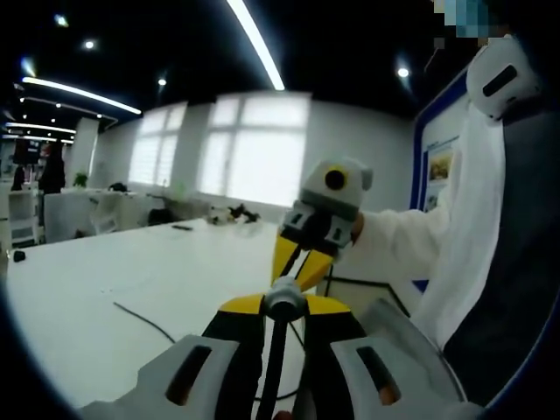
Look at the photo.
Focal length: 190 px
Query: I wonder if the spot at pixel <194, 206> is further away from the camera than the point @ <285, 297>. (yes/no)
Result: Yes.
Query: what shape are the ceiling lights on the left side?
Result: They're mostly long, thin straight strips, with a few small round spots.
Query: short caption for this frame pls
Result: Yellow-tipped grippers over a white office table
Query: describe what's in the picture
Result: A fisheye view of a bright office with a white table, where a gripper with black and yellow fingers in the foreground meets a similar one held by a person in a white sleeve, and there are large windows behind.
